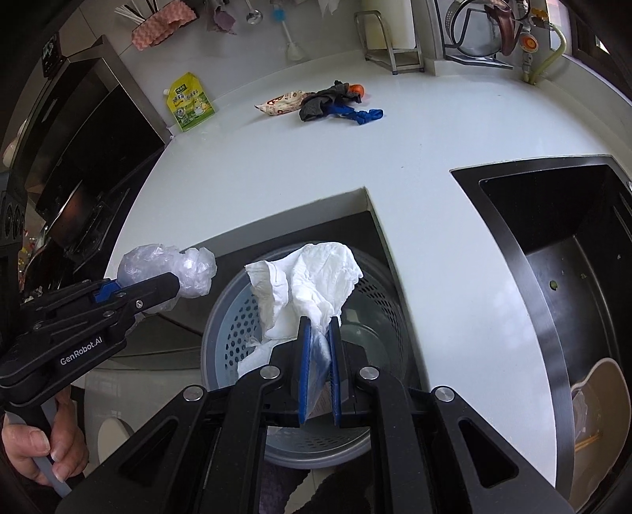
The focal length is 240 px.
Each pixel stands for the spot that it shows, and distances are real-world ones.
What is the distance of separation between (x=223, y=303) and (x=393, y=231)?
233mm

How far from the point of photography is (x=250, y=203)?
0.28 meters

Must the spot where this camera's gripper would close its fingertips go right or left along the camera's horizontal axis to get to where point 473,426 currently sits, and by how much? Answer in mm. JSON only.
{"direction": "right", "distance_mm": 43}

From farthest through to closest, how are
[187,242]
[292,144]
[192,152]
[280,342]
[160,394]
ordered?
[160,394]
[192,152]
[292,144]
[187,242]
[280,342]

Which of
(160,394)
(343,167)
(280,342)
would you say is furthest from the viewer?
(160,394)

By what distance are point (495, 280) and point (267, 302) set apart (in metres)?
0.17

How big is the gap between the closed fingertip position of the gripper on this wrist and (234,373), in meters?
0.24

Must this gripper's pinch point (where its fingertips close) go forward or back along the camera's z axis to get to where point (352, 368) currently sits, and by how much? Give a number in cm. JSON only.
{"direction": "back", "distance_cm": 4.8}

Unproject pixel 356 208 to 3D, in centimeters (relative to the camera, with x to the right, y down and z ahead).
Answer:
(4.3, -6.8, 25.8)

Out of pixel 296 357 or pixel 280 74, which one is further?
pixel 280 74

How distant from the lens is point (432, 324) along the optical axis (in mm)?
153

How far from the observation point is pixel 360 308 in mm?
387

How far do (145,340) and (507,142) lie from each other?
38.82 inches

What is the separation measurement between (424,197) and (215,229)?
234 millimetres

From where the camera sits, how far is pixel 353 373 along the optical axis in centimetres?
7.8

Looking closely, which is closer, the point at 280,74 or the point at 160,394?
the point at 280,74

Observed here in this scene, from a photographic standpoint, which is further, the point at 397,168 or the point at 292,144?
the point at 292,144

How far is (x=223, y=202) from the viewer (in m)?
0.30

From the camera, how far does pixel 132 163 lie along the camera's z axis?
0.59 m

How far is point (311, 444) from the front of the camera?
0.23m

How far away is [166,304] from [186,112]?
712 mm

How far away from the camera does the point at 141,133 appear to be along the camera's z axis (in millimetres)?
520

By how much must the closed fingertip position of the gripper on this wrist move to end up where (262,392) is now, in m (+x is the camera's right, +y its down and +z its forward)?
(-0.018, 0.001, -0.062)

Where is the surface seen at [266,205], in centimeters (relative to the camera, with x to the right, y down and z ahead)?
(-5.8, -7.4, 26.4)

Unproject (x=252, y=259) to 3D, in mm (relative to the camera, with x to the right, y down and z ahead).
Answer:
(-89, -15, 325)

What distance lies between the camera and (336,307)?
4.93 inches

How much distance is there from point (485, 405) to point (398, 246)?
0.458 feet
